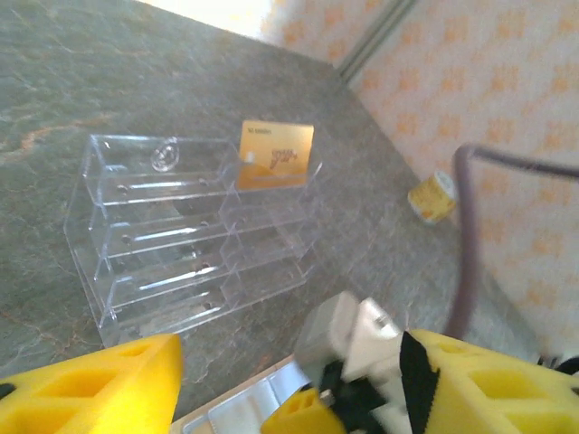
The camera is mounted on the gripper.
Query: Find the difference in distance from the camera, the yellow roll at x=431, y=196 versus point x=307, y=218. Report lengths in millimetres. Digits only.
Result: 169
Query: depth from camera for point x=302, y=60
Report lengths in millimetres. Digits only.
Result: 741
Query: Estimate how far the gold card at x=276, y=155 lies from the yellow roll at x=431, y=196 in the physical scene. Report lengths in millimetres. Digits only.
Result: 386
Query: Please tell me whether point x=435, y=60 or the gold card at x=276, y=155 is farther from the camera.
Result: point x=435, y=60
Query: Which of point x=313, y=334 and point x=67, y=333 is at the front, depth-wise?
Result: point x=313, y=334
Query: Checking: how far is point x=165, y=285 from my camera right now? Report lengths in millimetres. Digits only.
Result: 277
